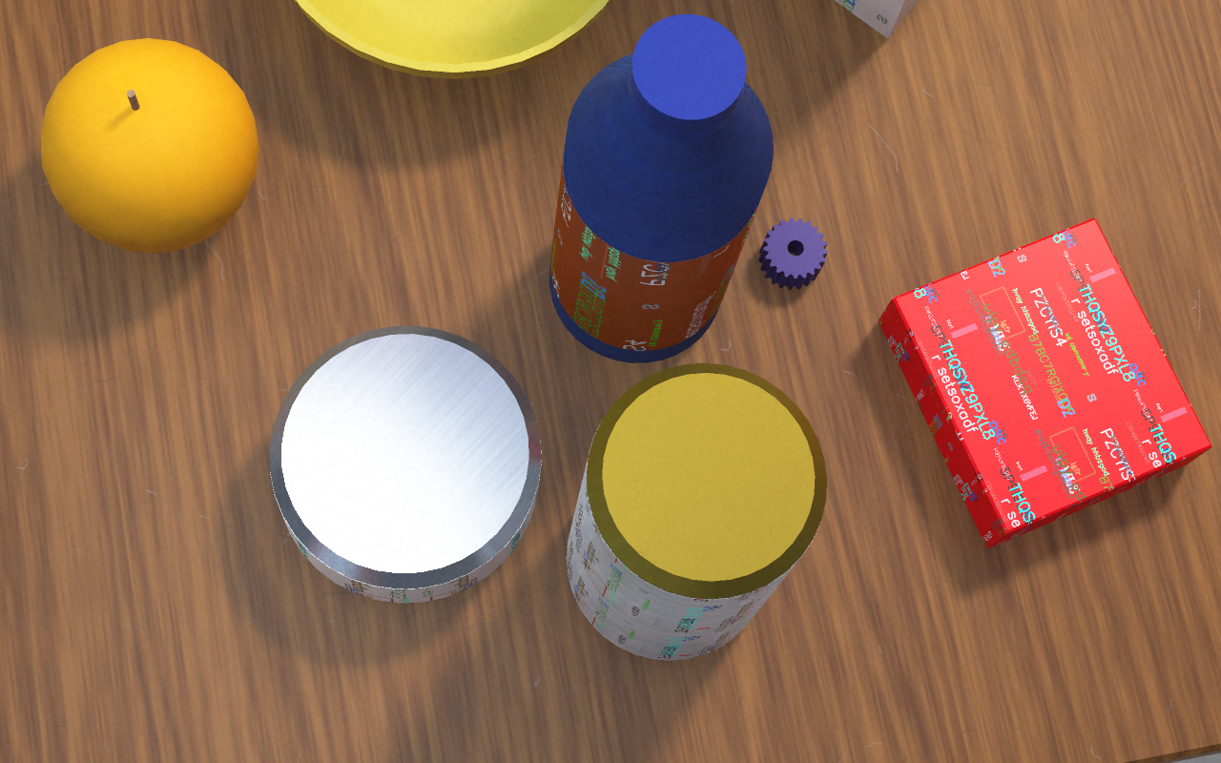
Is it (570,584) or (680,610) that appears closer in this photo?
(680,610)

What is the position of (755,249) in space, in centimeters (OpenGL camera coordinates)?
(5.0, 4.5, -71.1)

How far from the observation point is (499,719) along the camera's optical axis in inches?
26.04

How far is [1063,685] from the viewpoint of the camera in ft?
2.220

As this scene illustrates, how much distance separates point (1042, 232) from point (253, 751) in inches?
12.54

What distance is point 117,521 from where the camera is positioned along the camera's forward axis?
2.200ft

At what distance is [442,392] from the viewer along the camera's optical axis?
0.653m

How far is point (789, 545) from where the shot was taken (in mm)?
558

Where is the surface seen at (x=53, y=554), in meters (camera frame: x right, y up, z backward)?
(-0.179, -0.056, -0.666)

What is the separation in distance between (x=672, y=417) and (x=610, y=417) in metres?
0.017

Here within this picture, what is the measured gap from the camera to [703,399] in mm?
568

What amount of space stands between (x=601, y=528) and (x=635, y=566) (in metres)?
0.014

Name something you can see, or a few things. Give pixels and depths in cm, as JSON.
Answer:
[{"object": "bottle", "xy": [658, 192], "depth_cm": 56.9}, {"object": "can", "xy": [405, 463], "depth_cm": 64.6}]

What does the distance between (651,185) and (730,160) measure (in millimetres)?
23

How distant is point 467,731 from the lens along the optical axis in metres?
0.660

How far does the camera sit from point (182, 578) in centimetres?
66.7

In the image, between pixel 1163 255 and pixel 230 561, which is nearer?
pixel 230 561

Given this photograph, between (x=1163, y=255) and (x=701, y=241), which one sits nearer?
(x=701, y=241)
